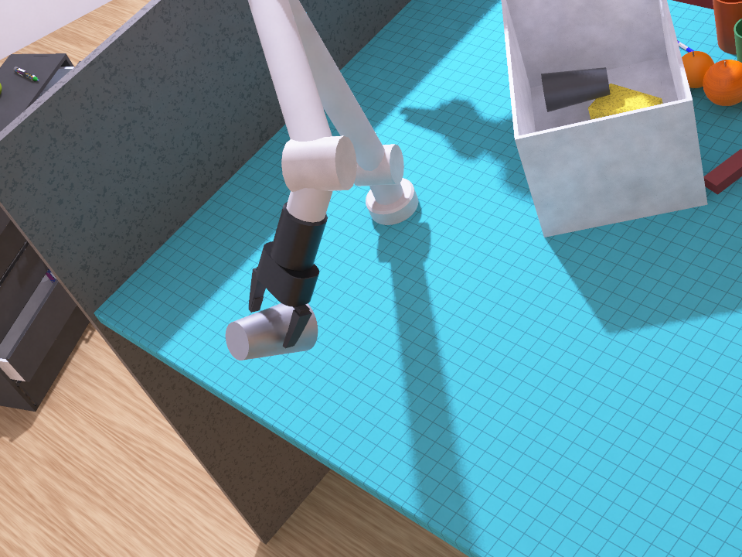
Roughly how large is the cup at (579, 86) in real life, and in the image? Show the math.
Real size ≈ 10.7 cm
Endpoints: (544, 92), (607, 82)
Size in the image = √((607 - 544)² + (92 - 82)²) = 64 px
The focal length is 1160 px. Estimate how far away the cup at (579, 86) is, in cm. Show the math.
Depth = focal length × real size / size in the image = 1160 × 10.7 / 64 = 193.9 cm
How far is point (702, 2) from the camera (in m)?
2.593
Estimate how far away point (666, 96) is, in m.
2.008
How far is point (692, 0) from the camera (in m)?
2.607
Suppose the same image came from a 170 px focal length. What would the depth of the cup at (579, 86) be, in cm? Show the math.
Depth = focal length × real size / size in the image = 170 × 10.7 / 64 = 28.4 cm
